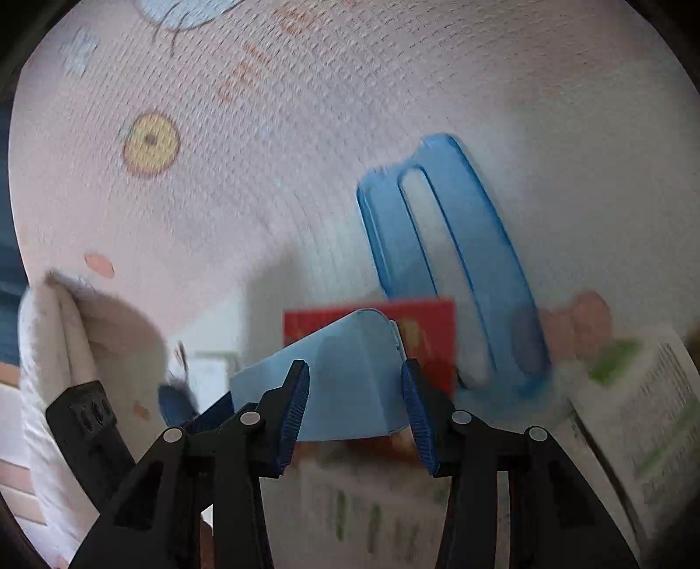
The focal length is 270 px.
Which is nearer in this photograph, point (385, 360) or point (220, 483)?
point (220, 483)

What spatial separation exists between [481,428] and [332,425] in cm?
7.9

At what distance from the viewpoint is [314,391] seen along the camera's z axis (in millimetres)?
133

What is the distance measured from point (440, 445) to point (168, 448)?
78 millimetres

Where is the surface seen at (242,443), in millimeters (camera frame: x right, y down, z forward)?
(-29, 41, 62)

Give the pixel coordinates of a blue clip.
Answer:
(442, 262)

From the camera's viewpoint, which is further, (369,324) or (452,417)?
(369,324)

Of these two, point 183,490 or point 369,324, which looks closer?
point 183,490

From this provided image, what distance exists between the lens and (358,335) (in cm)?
12.1

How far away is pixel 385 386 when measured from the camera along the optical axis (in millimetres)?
116

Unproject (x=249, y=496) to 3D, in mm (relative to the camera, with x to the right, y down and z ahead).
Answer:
(-23, 46, 46)

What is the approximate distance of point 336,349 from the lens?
12.6 centimetres

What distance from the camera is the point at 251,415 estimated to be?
0.07m

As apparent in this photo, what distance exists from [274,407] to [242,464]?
0.092ft

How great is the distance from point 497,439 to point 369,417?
0.208 ft

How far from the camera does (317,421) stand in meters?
0.13

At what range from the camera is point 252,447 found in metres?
0.06

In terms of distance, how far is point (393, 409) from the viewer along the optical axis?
0.373 ft
